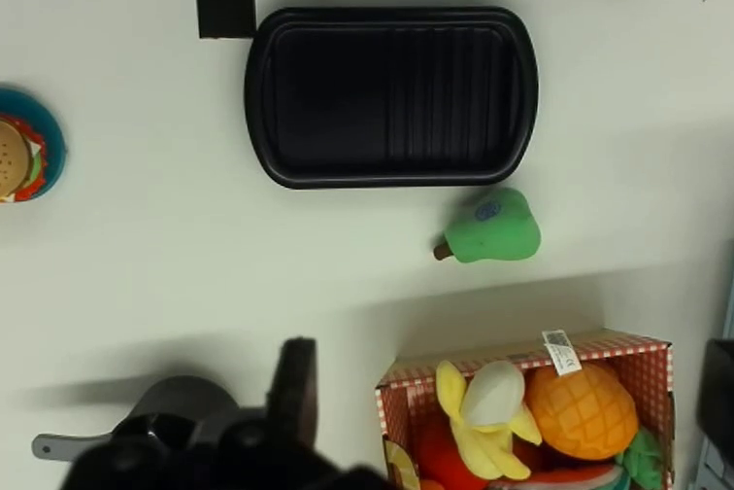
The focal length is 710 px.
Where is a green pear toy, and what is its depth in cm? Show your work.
Position in the image: (492, 232)
Endpoints: (447, 227), (536, 223)
Apparent size = sqrt((536 - 447)**2 + (227 - 223)**2) = 89 px
True size ~ 8.0 cm
Distance = focal length * true size / apparent size = 710 * 8.0 / 89 = 63.8 cm
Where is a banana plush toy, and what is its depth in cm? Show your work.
Position in the image: (483, 404)
Endpoints: (476, 373), (507, 476)
Apparent size = sqrt((507 - 476)**2 + (476 - 373)**2) = 108 px
True size ~ 9.2 cm
Distance = focal length * true size / apparent size = 710 * 9.2 / 108 = 60.5 cm
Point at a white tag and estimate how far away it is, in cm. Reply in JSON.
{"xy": [556, 341], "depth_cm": 62.2}
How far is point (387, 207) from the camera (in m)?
0.681
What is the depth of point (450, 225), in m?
0.674
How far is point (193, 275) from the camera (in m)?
0.684
